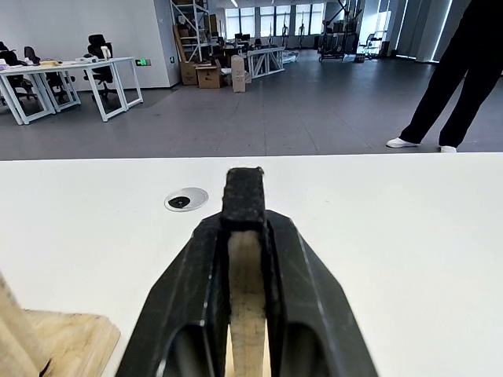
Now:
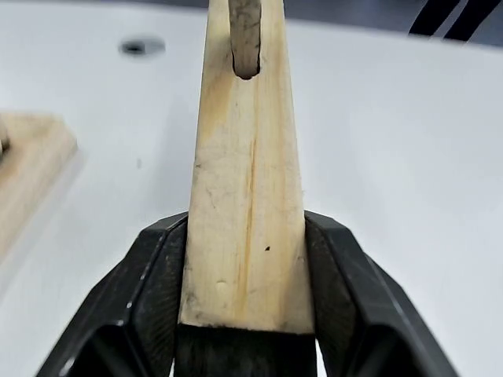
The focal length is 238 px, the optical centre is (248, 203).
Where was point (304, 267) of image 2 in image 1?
moved
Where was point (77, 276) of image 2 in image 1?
out of view
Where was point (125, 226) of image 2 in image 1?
out of view
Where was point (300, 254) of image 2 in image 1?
moved
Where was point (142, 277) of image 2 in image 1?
on the gripper
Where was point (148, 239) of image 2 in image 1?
on the gripper
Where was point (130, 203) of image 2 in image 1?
out of view
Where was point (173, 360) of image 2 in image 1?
on the gripper
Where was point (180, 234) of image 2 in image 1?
on the gripper
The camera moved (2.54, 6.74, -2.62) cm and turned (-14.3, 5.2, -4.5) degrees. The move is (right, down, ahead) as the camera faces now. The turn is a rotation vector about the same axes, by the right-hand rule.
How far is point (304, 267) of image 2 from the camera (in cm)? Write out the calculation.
Match in image 1: it moved, so can't triangulate
Depth ≈ 7.7 cm
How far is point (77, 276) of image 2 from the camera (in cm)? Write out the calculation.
Match in image 1: out of view, so can't triangulate
Depth ≈ 14.9 cm
